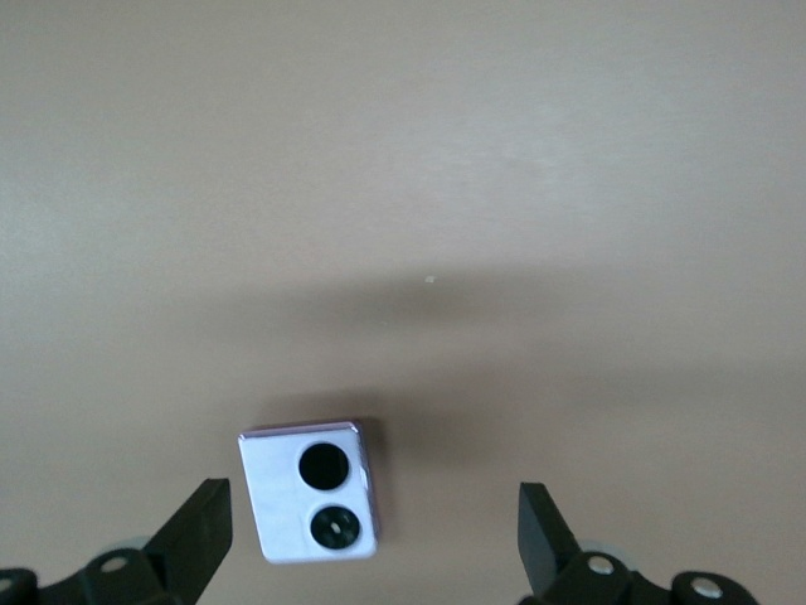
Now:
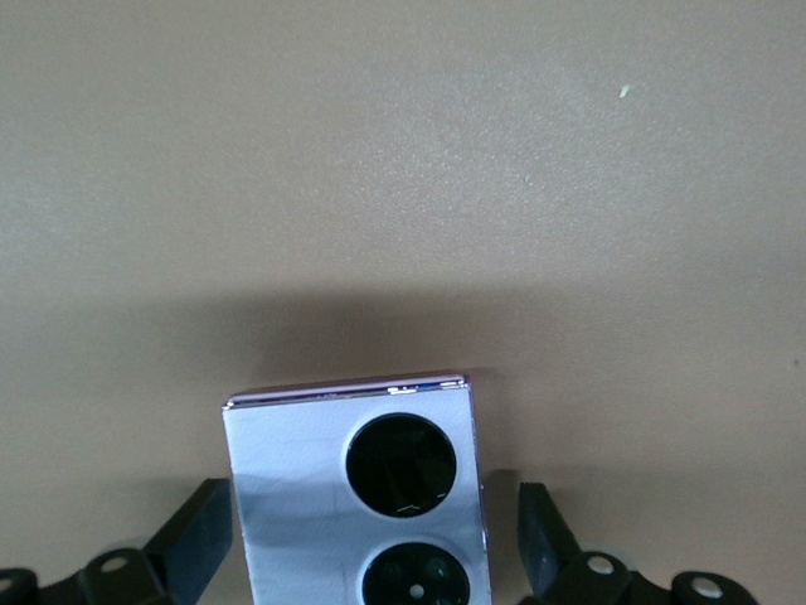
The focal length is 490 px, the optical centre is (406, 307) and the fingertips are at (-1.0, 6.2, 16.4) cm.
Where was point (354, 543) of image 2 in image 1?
[304, 505]
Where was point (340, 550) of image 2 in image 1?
[298, 508]
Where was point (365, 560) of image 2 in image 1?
[310, 513]
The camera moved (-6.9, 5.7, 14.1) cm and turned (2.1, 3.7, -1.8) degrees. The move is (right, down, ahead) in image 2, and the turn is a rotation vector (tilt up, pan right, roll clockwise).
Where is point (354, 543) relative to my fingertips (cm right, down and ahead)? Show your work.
In image 1: (304, 505)
Lens distortion: small
Without the rotation = (304, 505) rotated by (-2.1, -3.7, 1.8) degrees = (262, 526)
Parallax in x = 262 − 354 = -92 px
Pixels from centre = 262 − 406 = -144 px
Depth = (focal length × move right − pixels from centre × move ahead) ÷ parallax = (490 × (-6.9) − (-144) × 14.1) ÷ (-92) = (-3381 − (-2030.4)) ÷ (-92) = -1350.6 ÷ (-92) = 14.7 cm
Right of the camera = (x − centre x) × depth ÷ focal length = (354 − 406) × 14.7 ÷ 490 = -1.6 cm
Down from the camera = (y − centre y) × depth ÷ focal length = (543 − 307) × 14.7 ÷ 490 = 7.1 cm
Offset = (right, down, depth) − fingertips = (-1.6, 7.1, 14.7) − (-1.0, 6.2, 16.4) = (-0.6, 0.9, -1.7) cm
Between the fingers? yes
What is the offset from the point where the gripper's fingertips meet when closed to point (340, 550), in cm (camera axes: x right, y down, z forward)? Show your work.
In image 1: (298, 508)
Lens distortion: small
Without the rotation = (298, 508) rotated by (-2.1, -3.7, 1.8) degrees = (255, 529)
Parallax in x = 255 − 340 = -85 px
Pixels from centre = 255 − 406 = -151 px
Depth = (focal length × move right − pixels from centre × move ahead) ÷ parallax = (490 × (-6.9) − (-151) × 14.1) ÷ (-85) = (-3381 − (-2129.1)) ÷ (-85) = -1251.9 ÷ (-85) = 14.7 cm
Right of the camera = (x − centre x) × depth ÷ focal length = (340 − 406) × 14.7 ÷ 490 = -2.0 cm
Down from the camera = (y − centre y) × depth ÷ focal length = (550 − 307) × 14.7 ÷ 490 = 7.3 cm
Offset = (right, down, depth) − fingertips = (-2.0, 7.3, 14.7) − (-1.0, 6.2, 16.4) = (-1.0, 1.1, -1.7) cm
Between the fingers? yes
